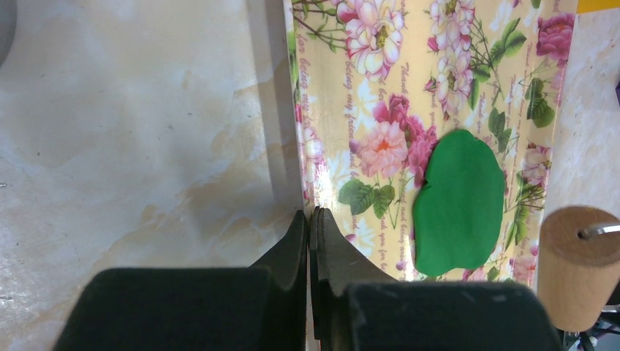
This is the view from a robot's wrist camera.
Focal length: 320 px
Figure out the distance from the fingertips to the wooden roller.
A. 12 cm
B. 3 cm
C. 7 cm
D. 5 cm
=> A. 12 cm
